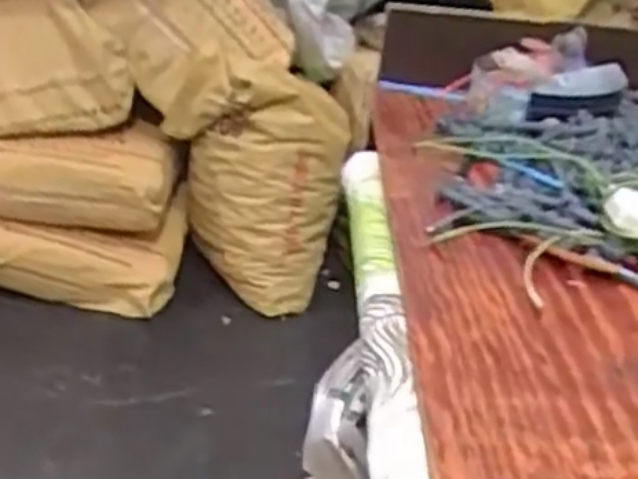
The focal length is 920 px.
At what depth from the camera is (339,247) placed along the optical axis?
6.908 feet

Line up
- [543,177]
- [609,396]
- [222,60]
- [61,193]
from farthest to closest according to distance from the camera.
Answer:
[61,193] → [222,60] → [543,177] → [609,396]

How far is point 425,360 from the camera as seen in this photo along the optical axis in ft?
2.28

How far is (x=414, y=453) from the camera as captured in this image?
0.63 meters

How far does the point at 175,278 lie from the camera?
1927mm

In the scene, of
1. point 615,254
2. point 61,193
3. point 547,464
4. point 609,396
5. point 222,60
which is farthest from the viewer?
point 61,193

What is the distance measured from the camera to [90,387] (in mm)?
1700

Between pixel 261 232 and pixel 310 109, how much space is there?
0.894 ft

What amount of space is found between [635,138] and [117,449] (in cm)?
104.4

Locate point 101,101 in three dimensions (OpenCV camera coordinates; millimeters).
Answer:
(-433, -274, 1807)

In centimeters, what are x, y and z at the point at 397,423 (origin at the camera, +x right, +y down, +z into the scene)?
(5.7, 13.3, 66.4)

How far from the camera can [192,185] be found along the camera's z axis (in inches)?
74.20

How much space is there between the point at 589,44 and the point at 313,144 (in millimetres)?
729

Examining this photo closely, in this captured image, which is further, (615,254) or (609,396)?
(615,254)

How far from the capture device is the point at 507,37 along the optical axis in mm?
1210

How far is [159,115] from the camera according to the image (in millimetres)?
1874

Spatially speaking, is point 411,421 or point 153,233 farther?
point 153,233

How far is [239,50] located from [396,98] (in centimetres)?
61.8

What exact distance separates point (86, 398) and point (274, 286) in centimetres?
48.9

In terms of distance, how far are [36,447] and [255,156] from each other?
70.1 centimetres

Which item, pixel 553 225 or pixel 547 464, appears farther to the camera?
pixel 553 225

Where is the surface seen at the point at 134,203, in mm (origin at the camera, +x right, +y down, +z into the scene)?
(-362, -70, 1779)

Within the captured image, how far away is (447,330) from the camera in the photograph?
0.76 metres
